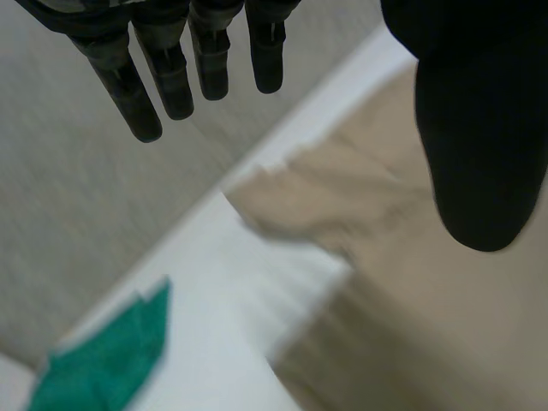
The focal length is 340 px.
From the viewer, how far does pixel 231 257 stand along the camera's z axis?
486 mm

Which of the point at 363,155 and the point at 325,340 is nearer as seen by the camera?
the point at 325,340

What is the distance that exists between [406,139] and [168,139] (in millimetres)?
488

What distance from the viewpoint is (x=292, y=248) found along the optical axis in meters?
0.408

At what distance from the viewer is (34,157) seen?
1.989ft

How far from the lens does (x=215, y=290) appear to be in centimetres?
44.7

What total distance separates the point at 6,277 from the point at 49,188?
18.2 centimetres

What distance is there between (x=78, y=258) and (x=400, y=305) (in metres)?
0.635

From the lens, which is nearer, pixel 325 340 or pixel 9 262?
pixel 325 340

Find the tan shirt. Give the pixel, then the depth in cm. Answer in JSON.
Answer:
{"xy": [412, 283], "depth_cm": 27.8}

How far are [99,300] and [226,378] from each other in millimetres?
498

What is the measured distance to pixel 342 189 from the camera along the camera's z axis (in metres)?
0.432

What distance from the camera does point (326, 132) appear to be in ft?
1.972

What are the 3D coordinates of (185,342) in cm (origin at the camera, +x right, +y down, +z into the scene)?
(-10.8, 16.2, 40.4)

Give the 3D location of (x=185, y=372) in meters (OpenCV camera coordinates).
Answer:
(-0.097, 0.179, 0.364)

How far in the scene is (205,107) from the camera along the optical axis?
73.4 centimetres

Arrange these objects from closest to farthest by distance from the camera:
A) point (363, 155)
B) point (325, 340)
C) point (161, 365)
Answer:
point (325, 340) < point (161, 365) < point (363, 155)

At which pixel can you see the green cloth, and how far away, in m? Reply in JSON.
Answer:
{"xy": [111, 359], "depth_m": 0.418}

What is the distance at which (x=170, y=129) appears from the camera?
0.709 metres
